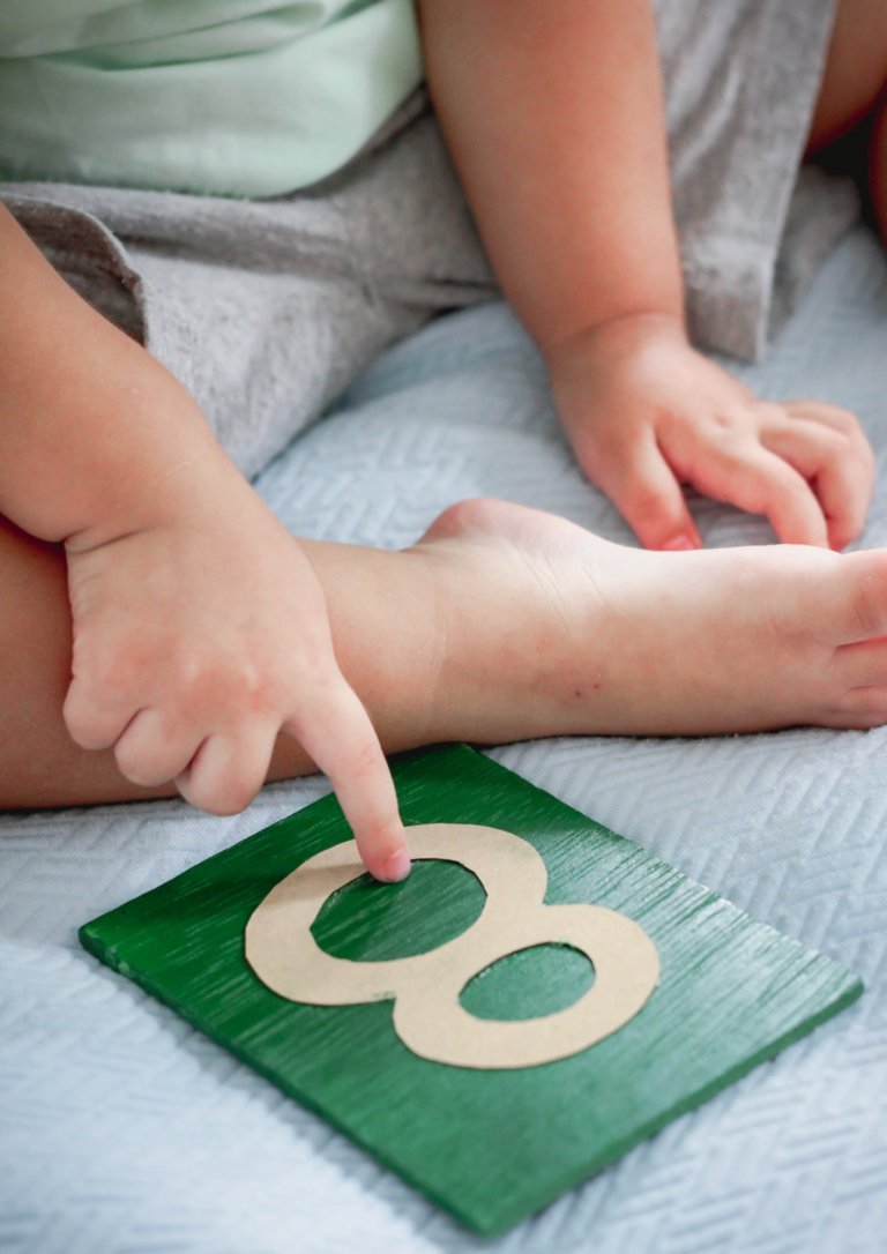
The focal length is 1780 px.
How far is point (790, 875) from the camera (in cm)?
42.9
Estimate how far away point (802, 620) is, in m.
0.473
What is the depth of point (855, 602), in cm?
46.7
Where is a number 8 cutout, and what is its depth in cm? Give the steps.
Location: (461, 954)
Opposite edges: (246, 928), (656, 980)
Apparent span = sqrt((656 - 246)**2 + (980 - 928)**2) = 413 px
Actual span ~ 9.5 cm
Distance from the camera = focal length * actual span / apparent span = 1780 * 9.5 / 413 = 40.9 cm
